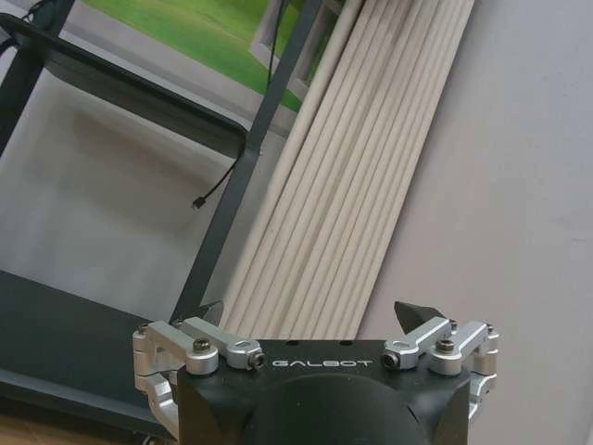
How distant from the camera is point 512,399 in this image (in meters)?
0.568

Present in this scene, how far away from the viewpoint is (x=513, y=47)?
0.883m

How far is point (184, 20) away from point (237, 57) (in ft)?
0.546

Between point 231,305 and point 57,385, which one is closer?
point 57,385

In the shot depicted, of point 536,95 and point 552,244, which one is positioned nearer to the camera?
point 552,244

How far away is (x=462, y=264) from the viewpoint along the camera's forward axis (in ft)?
2.524

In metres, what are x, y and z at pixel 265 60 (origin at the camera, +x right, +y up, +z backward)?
(-0.076, 0.477, -1.043)

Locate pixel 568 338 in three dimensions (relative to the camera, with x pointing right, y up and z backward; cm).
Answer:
(40.6, -16.6, -52.9)

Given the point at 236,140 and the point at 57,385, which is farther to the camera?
the point at 236,140

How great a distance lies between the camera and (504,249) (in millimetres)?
686

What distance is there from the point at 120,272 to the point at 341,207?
614mm

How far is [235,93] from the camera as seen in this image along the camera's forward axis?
1.025 meters

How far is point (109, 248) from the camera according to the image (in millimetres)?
961

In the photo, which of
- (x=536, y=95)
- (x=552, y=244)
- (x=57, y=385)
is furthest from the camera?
(x=536, y=95)

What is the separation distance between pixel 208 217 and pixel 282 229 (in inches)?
9.17

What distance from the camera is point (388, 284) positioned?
0.974 metres

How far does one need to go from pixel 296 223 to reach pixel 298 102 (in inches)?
15.15

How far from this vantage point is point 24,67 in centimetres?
78.3

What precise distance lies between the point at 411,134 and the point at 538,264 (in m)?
0.516

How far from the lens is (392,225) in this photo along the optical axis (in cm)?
100.5

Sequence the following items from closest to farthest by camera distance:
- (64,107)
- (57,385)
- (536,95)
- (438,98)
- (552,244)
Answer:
(57,385) → (552,244) → (536,95) → (64,107) → (438,98)

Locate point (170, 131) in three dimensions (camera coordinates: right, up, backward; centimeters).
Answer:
(-33.0, 25.8, -98.6)

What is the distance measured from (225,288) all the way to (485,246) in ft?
1.976
